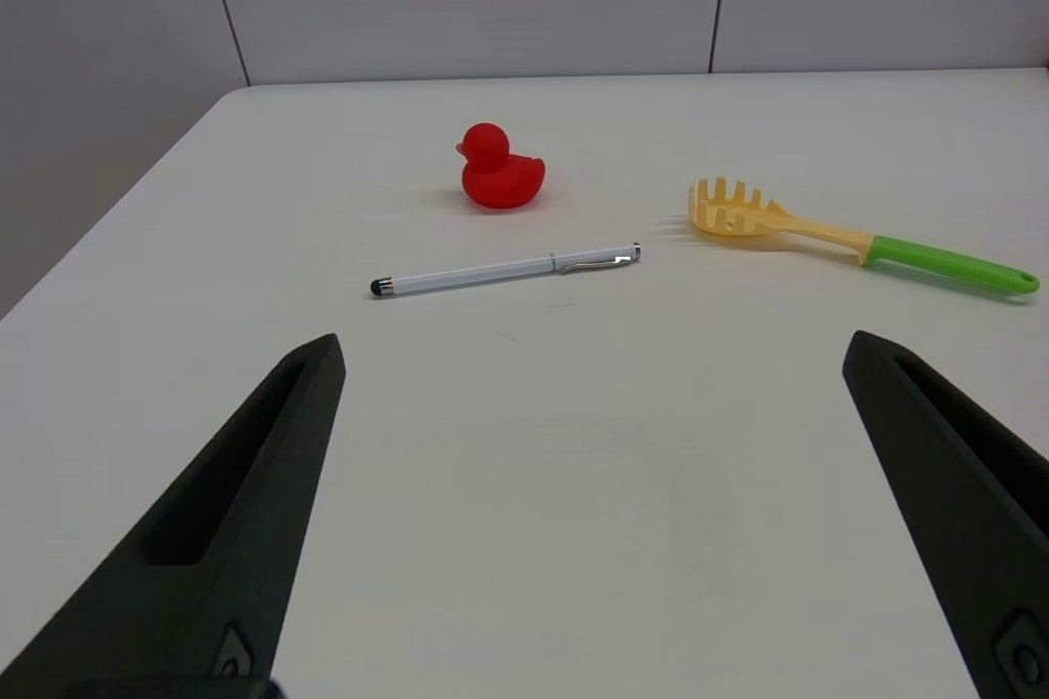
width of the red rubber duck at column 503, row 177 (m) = 0.035
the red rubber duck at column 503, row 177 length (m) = 0.051
